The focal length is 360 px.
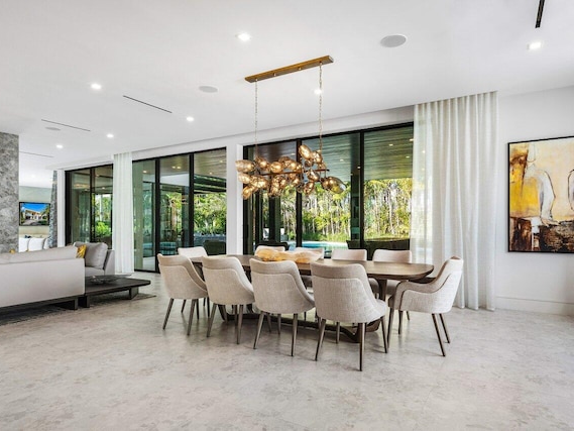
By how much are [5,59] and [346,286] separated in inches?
163

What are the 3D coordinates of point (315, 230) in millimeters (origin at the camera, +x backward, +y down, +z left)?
(-6478, 275, -519)

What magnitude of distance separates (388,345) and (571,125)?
374 cm

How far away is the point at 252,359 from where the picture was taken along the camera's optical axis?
3.04 meters

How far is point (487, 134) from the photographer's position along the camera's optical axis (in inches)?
188

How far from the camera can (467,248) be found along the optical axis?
4.85 metres

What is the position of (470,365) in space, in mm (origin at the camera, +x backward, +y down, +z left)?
(-2842, 1219, -1490)

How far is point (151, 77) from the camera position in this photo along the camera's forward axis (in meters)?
4.25

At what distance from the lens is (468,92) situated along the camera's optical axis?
4712 millimetres

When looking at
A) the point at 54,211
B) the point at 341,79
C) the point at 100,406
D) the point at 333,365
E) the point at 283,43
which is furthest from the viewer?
the point at 54,211

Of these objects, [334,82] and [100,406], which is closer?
[100,406]

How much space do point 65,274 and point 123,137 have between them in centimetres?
345

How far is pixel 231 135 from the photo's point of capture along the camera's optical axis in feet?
23.8

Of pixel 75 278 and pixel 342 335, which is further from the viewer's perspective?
pixel 75 278

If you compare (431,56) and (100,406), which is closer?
(100,406)

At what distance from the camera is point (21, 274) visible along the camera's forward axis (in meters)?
4.42

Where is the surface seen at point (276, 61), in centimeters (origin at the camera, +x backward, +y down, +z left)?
(-378, -163, 10)

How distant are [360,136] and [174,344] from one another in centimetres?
438

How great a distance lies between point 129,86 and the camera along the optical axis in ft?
14.9

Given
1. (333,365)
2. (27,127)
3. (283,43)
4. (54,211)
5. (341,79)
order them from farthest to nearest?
(54,211)
(27,127)
(341,79)
(283,43)
(333,365)

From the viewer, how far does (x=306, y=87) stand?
453 centimetres

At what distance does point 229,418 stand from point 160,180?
732cm

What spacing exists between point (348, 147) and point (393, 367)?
4228 millimetres
